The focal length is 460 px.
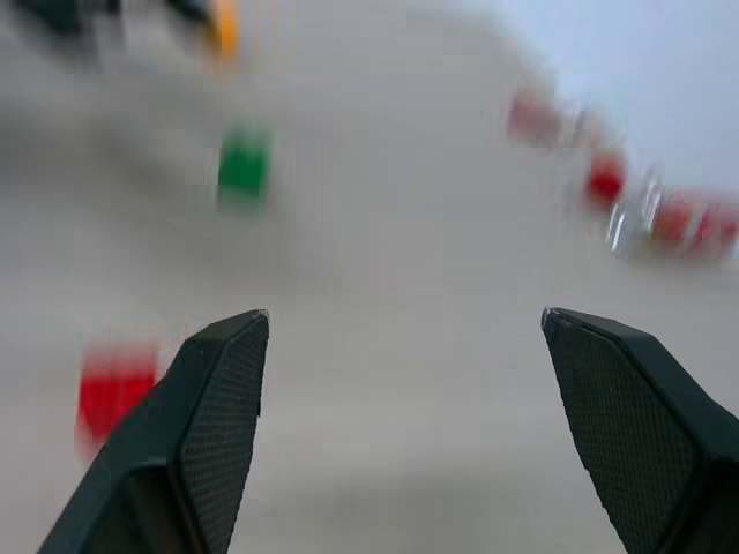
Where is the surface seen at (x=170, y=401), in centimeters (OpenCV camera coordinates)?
(-2.7, 1.7, 6.2)

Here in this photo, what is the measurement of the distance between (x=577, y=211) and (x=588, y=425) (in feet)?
1.355

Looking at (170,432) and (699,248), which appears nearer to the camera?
(170,432)

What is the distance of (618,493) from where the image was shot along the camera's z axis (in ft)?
0.236

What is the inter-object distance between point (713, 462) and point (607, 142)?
1.967 feet

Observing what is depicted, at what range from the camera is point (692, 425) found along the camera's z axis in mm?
58

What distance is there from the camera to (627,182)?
476mm

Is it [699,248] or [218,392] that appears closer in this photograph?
[218,392]

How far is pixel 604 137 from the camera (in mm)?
567

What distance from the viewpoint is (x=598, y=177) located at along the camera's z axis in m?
0.498

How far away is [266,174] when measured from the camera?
1.106 feet

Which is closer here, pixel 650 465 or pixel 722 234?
pixel 650 465

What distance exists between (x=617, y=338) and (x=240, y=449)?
0.066 m

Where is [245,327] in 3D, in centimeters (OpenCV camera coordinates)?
(-2.3, 1.0, 8.6)

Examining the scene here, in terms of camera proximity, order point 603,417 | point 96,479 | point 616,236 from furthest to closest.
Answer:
point 616,236, point 603,417, point 96,479

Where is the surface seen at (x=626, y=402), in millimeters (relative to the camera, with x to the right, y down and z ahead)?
(40, 19, 70)

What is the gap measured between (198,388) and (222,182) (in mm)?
283

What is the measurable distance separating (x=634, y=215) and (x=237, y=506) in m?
0.497

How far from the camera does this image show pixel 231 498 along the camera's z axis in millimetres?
74

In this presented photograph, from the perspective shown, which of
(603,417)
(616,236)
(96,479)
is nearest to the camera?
(96,479)

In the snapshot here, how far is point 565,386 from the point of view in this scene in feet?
0.301

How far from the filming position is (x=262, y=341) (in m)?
0.099

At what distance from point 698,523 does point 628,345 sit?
25mm
